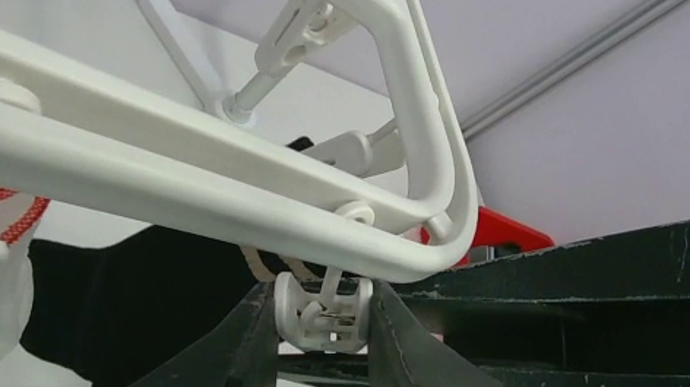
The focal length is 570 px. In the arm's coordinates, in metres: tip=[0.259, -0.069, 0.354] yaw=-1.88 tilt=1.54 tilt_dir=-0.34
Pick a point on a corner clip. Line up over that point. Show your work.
Corner clip: at (322, 307)
Spot straight below the gripper: (321, 296)
Offset right in the image ≈ 0.001 m
Offset up in the image ≈ -0.003 m
Image right, in the arm's axes = (cos(yaw), sin(yaw)) = (cos(-1.88), sin(-1.88)) = (-0.304, -0.953)
Image up, in the arm's axes = (-sin(yaw), cos(yaw)) = (0.953, -0.304)
Move = offset right * image right + offset up * image up = 0.001 * (-0.304, -0.953) + (-0.003) * (0.953, -0.304) = (-0.003, 0.000) m
New position = tip + move = (0.259, -0.069) + (-0.003, 0.000) = (0.256, -0.069) m
Distance to move = sqrt((-0.003)^2 + 0.000^2) = 0.003 m
Lined up already (within 0.02 m)? 0.003 < 0.02, so yes
